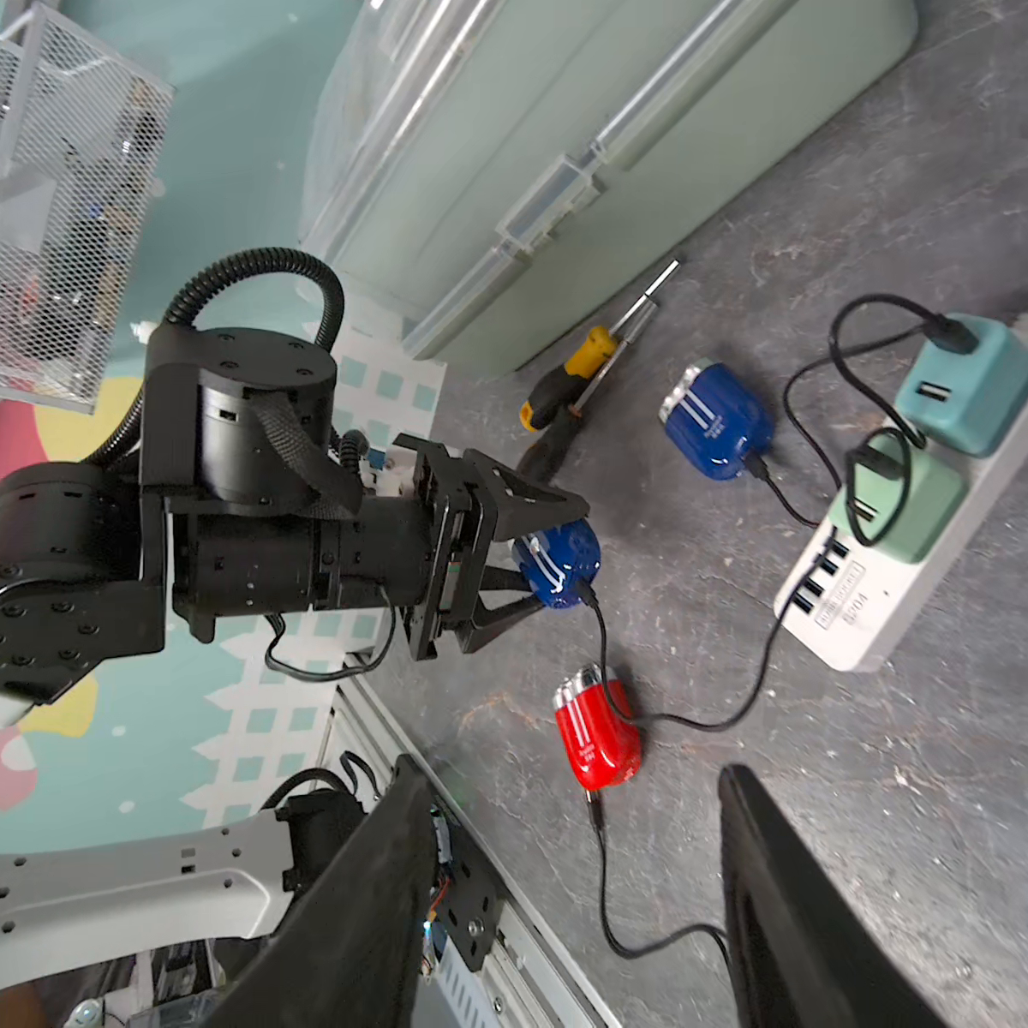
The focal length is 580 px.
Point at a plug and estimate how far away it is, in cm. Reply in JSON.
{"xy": [967, 391], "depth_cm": 21.2}
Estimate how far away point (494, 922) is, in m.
0.458
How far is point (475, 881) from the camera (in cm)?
47.8
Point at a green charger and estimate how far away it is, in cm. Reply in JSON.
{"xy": [938, 487], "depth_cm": 22.7}
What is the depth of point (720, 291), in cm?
40.7
